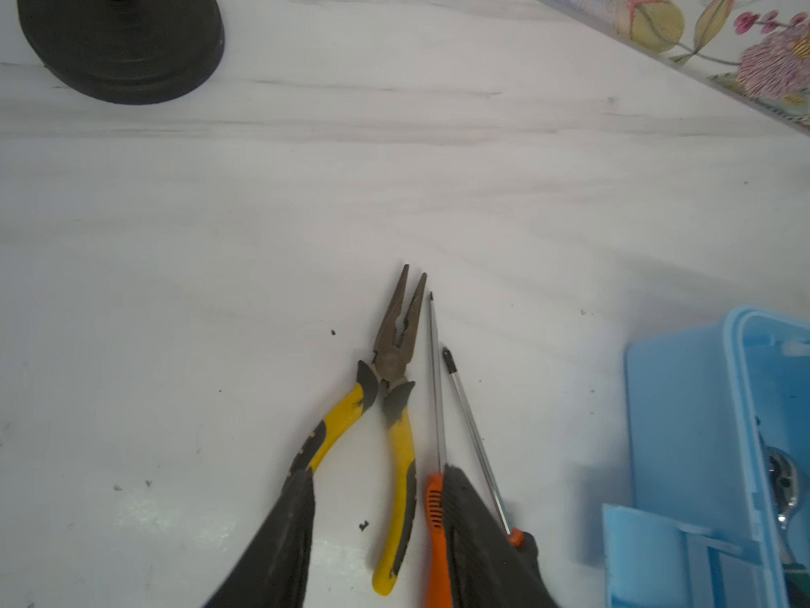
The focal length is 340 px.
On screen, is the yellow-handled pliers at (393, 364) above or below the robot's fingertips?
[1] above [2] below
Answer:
1
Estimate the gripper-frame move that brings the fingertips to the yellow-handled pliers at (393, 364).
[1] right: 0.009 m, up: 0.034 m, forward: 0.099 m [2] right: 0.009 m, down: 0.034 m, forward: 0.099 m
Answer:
2
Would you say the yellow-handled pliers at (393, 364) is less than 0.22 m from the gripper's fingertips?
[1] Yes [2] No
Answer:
1
